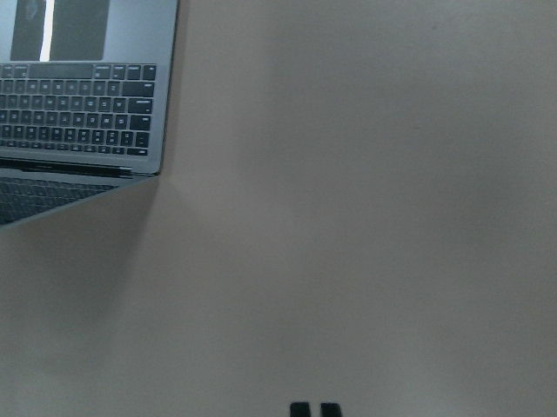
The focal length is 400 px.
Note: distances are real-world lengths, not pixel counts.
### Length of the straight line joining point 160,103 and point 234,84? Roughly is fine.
8 cm

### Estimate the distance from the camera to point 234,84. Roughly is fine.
42 cm

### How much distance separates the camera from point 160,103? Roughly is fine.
44 cm

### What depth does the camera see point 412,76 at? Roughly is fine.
38 cm

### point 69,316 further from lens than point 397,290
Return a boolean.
True

